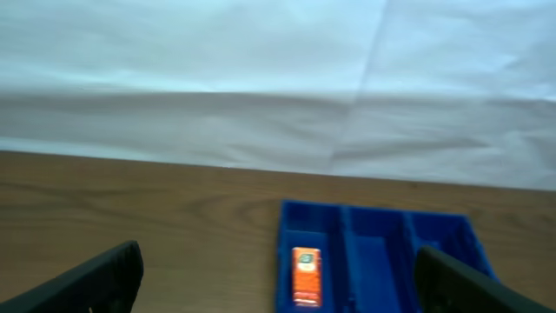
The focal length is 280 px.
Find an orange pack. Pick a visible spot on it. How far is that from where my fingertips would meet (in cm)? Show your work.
Where the fingertips would meet: pixel (272, 261), depth ≈ 9.6 cm
Orange pack: pixel (304, 276), depth ≈ 39.5 cm
Forward = object depth - fingertip depth = 39.5 - 9.6 = 29.9 cm
Right of the fingertips ≈ 4.6 cm
Down from the fingertips ≈ 13.1 cm
Straight-line distance = sqrt(forward^2 + right^2 + down^2) = sqrt(29.9^2 + 4.6^2 + 13.1^2) = 33.0 cm
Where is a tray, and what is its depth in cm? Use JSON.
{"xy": [382, 253], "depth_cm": 47.7}
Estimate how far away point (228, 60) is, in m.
0.404
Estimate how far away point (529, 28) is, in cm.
37.1
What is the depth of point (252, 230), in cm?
48.6
